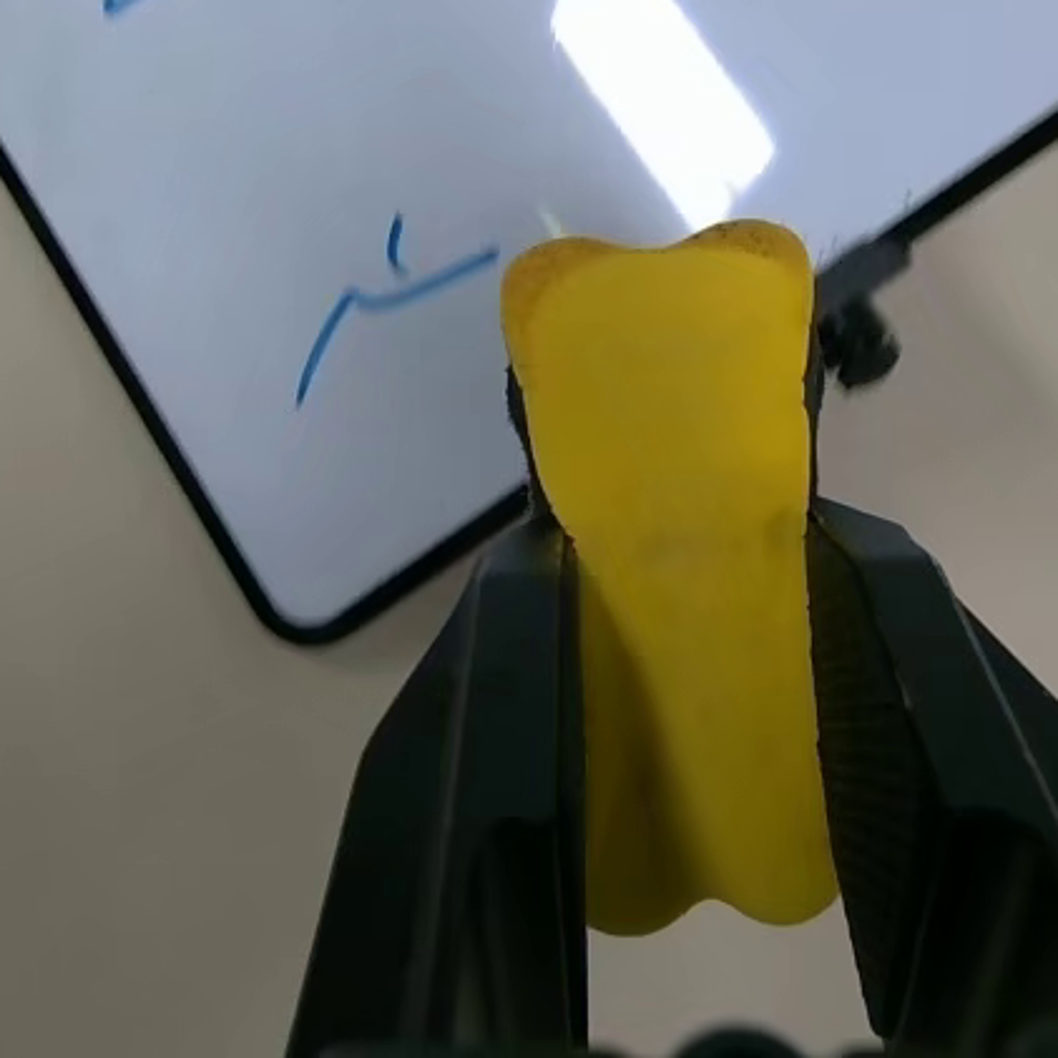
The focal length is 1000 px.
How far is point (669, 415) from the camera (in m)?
0.094
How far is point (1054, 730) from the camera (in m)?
0.066
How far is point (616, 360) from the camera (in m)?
0.095
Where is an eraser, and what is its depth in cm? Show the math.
Position in the image: (682, 584)
Endpoints: (654, 247), (698, 904)
Size in pixels = sqrt((698 - 654)^2 + (904 - 247)^2) = 658 px
Physical size: about 6.1 cm
Distance from the camera = focal length * physical size / size in pixels = 1000 * 6.1 / 658 = 9.3 cm
